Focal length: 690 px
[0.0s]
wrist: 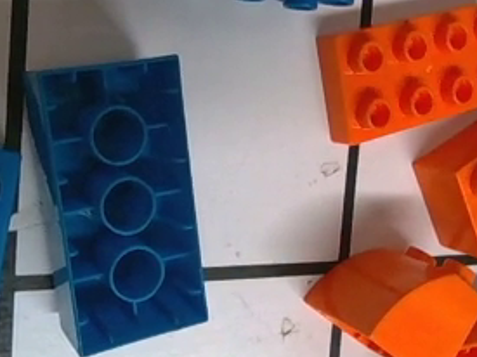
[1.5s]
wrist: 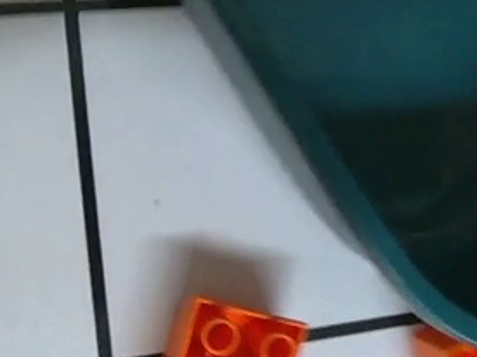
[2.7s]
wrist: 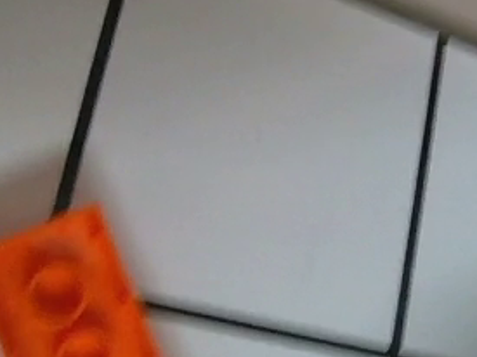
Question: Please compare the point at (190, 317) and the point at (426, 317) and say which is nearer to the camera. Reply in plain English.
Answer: The point at (190, 317) sits closer.

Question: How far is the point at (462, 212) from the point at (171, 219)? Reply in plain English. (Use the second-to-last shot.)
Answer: Around 8.9 cm, point to point.

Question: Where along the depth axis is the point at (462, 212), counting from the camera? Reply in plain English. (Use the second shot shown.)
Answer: Roughly 21.1 cm.

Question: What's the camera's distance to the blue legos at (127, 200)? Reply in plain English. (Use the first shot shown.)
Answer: About 15.5 cm.

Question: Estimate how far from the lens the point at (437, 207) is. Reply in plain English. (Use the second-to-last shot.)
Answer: Close to 21.0 cm.

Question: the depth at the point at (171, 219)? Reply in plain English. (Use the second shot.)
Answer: The camera is 19.3 cm from the point at (171, 219).

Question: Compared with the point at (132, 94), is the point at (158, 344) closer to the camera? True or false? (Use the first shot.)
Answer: False.

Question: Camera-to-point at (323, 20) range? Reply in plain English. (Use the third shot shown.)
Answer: It's 19.7 cm away.

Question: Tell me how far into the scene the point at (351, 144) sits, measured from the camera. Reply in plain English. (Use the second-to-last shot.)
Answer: Estimated at 20.3 cm.

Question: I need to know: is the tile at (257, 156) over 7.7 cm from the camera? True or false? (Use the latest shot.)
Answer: True.

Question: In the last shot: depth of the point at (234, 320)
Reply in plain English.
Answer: It's roughly 17.7 cm from the lens.

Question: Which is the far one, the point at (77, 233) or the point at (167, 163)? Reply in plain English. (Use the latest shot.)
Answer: The point at (167, 163) is farther.

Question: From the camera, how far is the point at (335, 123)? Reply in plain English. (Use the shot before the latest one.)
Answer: About 20.2 cm from the camera.

